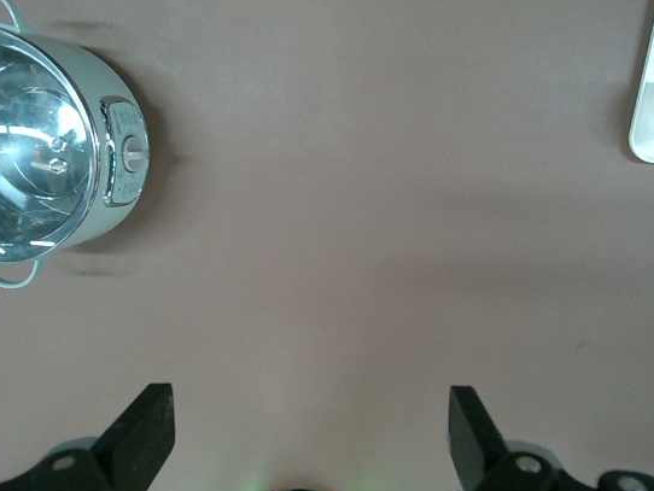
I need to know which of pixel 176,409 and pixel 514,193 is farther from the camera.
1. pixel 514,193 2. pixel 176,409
2.
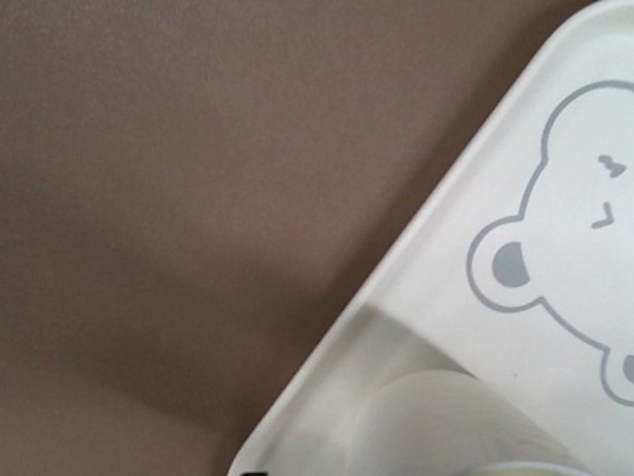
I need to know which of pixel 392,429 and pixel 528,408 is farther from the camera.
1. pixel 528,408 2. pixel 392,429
1.
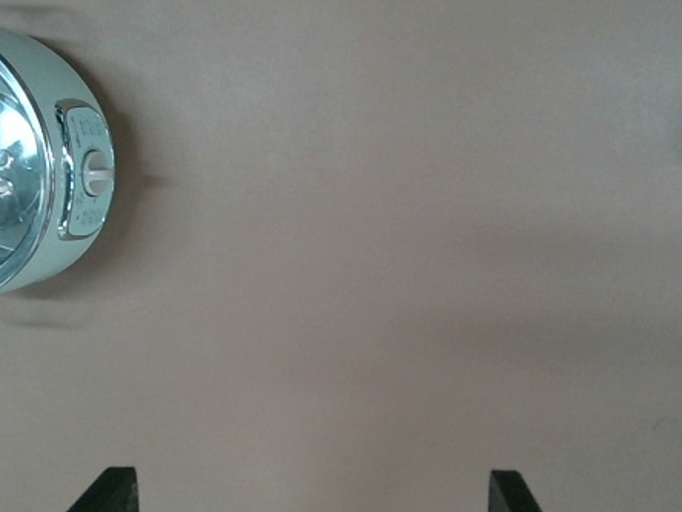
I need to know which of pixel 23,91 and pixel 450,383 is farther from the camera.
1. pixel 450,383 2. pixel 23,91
1.
